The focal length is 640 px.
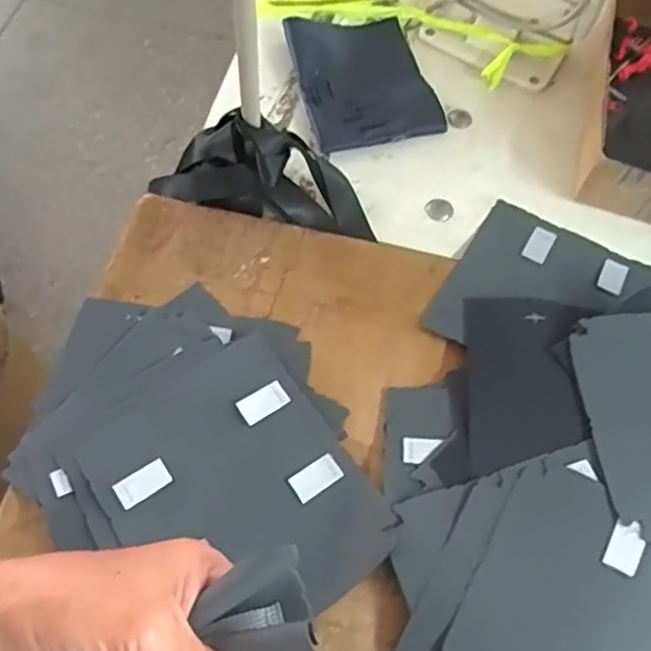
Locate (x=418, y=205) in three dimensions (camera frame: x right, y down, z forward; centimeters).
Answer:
(8.8, -11.4, 61.1)

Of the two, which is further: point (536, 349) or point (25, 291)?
point (25, 291)

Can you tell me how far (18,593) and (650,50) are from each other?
763mm

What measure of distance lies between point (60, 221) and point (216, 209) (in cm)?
119.6

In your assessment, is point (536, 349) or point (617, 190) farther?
point (617, 190)

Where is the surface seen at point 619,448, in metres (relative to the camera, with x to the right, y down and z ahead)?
(0.211, 0.088, 0.463)

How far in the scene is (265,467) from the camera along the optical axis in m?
0.468

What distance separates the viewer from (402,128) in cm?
63.4

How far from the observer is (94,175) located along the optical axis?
164.5 centimetres

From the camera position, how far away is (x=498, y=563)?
43.1 cm

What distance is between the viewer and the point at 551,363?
503 millimetres

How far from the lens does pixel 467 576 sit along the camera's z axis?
0.429 meters

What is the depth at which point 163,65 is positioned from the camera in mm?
1840

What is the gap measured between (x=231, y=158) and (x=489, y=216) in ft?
0.796

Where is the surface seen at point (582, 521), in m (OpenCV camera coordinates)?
(0.175, 0.134, 0.440)

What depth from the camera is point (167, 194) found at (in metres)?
0.609

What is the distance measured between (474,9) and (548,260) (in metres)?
0.294

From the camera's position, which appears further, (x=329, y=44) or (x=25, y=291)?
(x=25, y=291)

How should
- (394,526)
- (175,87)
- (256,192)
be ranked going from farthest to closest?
(175,87), (256,192), (394,526)

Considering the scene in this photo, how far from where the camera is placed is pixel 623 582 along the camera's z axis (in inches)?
16.59

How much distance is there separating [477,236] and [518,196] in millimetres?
64

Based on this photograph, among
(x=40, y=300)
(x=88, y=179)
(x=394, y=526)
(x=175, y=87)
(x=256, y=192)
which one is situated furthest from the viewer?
(x=175, y=87)

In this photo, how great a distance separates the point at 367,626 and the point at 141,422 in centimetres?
21.7
